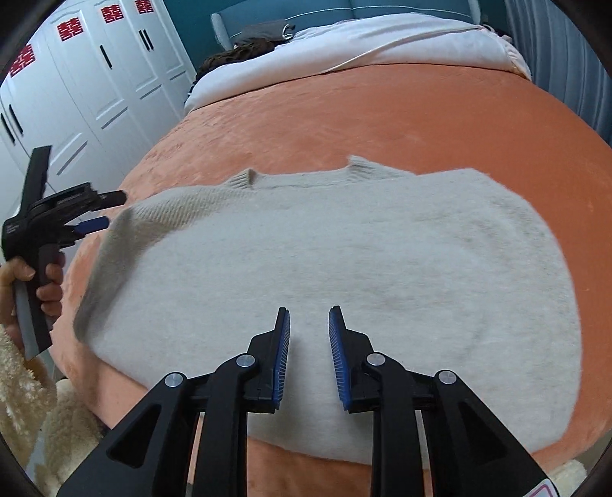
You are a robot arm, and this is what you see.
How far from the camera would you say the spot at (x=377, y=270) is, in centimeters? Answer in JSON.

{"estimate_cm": 17.5}

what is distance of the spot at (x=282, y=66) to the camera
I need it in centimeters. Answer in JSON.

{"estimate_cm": 67.5}

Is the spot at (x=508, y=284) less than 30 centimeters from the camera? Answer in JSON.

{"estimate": true}

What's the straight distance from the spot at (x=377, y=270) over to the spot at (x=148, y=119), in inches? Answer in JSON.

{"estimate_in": 70.1}

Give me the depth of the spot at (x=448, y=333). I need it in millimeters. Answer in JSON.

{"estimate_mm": 134}

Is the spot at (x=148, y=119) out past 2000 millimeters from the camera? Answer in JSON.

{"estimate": false}

